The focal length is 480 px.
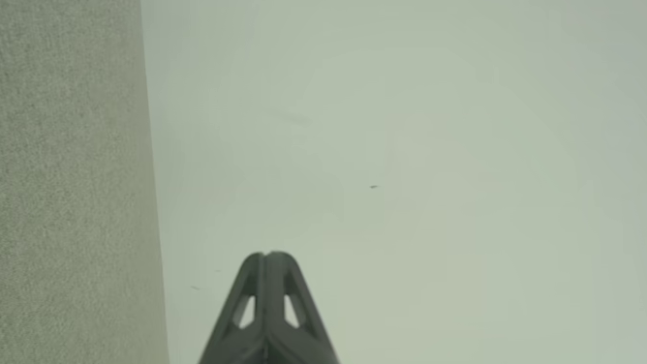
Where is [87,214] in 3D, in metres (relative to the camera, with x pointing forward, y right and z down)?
(0.205, -0.108, 0.015)

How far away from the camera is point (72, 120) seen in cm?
18.6

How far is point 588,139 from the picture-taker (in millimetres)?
542

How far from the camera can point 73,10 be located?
0.592ft

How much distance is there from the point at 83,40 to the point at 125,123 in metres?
0.055

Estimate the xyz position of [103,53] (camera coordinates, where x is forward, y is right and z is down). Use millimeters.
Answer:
(209, -100, -59)

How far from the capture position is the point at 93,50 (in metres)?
0.200

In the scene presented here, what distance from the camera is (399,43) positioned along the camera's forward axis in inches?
19.78

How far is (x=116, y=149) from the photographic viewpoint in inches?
9.08

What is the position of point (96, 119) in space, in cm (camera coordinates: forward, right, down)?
(20.6, -10.3, -2.9)

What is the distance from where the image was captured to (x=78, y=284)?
0.663ft

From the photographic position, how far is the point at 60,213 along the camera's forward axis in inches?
7.20

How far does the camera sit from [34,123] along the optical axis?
160 mm
